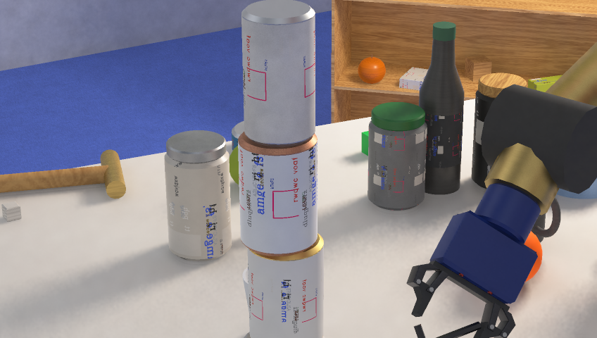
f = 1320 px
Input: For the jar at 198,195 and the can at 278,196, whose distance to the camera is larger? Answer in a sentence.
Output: I think the jar.
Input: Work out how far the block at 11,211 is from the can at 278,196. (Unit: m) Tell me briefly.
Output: Best guess: 0.62m.
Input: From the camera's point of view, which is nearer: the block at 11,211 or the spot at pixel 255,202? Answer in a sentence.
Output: The closer one is the spot at pixel 255,202.
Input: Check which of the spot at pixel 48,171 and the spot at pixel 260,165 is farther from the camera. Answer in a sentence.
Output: My answer is the spot at pixel 48,171.
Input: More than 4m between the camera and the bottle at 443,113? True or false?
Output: false
